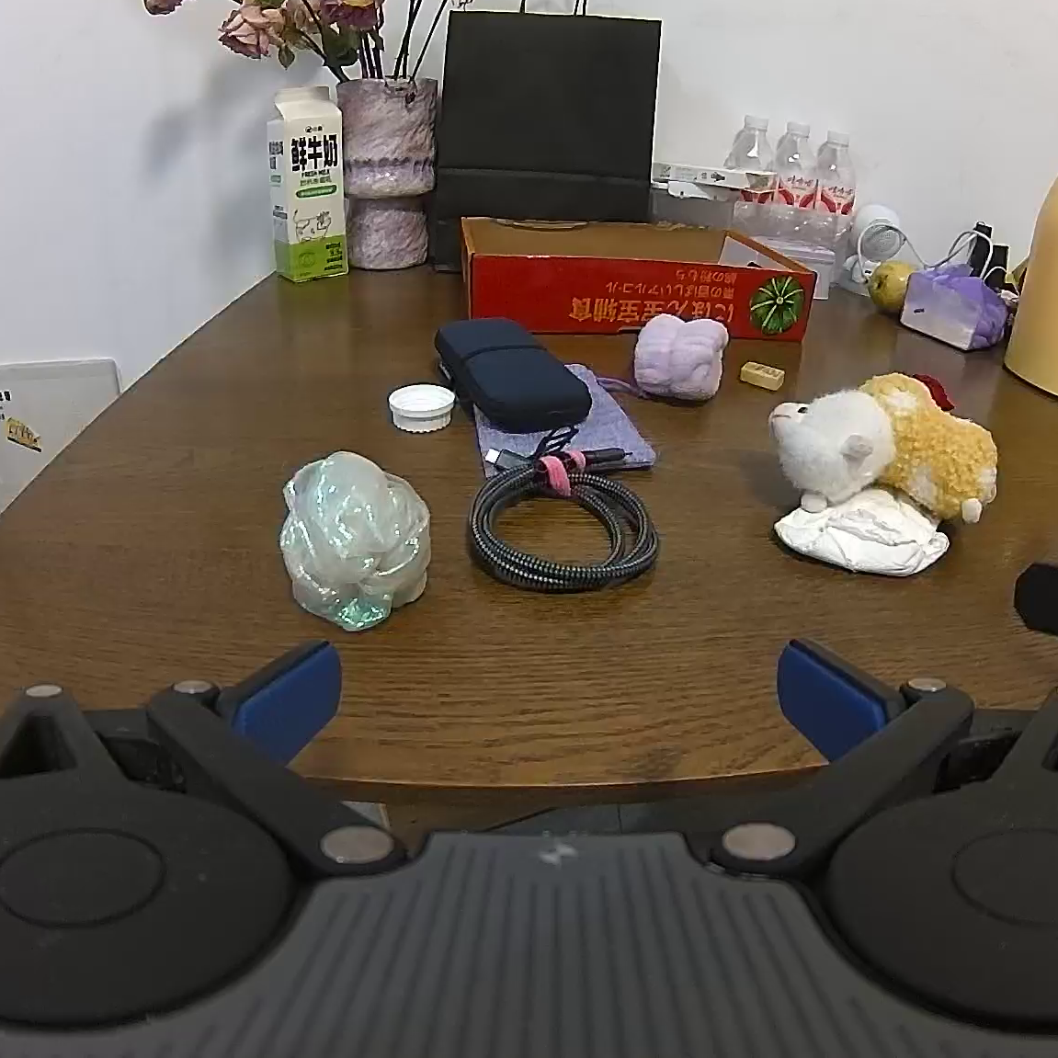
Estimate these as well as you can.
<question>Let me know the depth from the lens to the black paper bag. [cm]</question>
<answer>72.1 centimeters</answer>
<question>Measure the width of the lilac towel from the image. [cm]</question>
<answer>6.2 centimeters</answer>
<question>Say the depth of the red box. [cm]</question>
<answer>58.5 centimeters</answer>
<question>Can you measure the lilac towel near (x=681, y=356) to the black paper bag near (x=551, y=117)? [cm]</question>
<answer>43.9 centimeters</answer>
